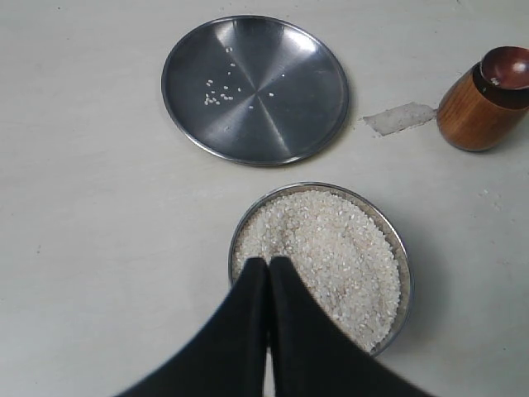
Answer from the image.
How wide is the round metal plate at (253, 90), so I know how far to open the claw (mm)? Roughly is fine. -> The real width of the round metal plate at (253, 90) is roughly 202 mm.
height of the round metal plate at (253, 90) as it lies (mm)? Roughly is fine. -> In this pose, the height of the round metal plate at (253, 90) is 16 mm.
